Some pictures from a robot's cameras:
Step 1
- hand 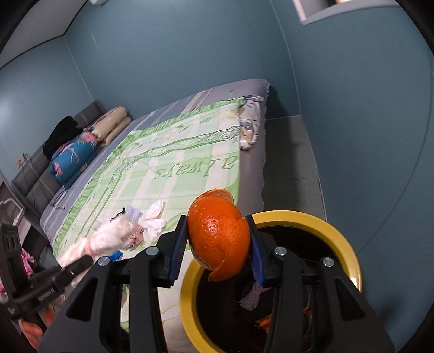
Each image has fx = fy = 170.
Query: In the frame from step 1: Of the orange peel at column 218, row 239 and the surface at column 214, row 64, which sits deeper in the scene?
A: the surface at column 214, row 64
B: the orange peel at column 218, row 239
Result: A: the surface at column 214, row 64
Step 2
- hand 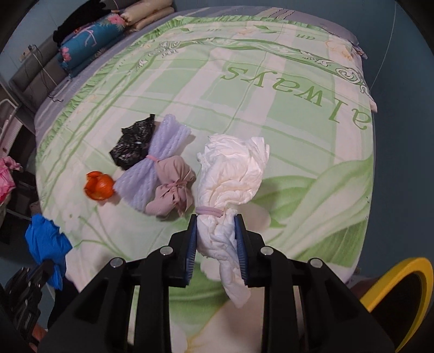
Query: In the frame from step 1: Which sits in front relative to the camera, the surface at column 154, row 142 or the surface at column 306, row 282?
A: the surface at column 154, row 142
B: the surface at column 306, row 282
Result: B: the surface at column 306, row 282
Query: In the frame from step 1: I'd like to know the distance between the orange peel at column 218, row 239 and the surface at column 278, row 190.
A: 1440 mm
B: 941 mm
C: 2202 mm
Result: B: 941 mm
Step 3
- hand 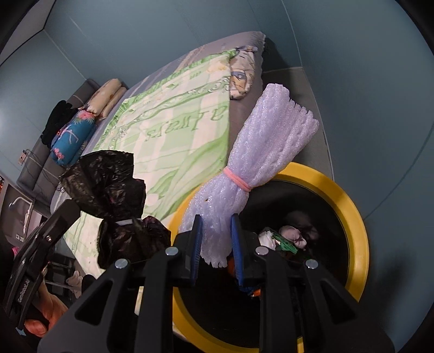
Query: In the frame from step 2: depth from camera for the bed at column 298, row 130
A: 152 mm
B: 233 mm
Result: B: 233 mm
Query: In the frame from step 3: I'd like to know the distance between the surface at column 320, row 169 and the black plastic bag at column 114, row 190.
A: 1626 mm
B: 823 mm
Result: B: 823 mm
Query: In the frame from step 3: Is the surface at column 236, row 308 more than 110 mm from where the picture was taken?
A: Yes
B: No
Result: A: Yes
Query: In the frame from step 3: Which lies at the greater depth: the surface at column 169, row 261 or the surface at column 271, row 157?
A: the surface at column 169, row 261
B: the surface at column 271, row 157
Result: B: the surface at column 271, row 157
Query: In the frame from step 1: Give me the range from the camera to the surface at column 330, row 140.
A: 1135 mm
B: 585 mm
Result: B: 585 mm
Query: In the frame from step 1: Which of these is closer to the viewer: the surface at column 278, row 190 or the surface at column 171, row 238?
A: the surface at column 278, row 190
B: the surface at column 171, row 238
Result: B: the surface at column 171, row 238
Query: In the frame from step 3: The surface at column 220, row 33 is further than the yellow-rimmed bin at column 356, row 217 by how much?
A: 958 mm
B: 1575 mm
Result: A: 958 mm
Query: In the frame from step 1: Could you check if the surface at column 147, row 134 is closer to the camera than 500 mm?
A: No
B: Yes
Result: A: No
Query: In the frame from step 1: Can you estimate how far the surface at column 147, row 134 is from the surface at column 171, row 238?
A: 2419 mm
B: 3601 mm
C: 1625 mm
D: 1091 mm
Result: D: 1091 mm
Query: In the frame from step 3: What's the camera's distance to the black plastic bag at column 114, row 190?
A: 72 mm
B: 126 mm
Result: B: 126 mm
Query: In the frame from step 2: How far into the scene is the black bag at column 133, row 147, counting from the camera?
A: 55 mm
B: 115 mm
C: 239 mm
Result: C: 239 mm
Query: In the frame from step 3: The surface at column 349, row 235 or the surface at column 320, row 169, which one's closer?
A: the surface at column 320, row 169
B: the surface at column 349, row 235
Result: B: the surface at column 349, row 235
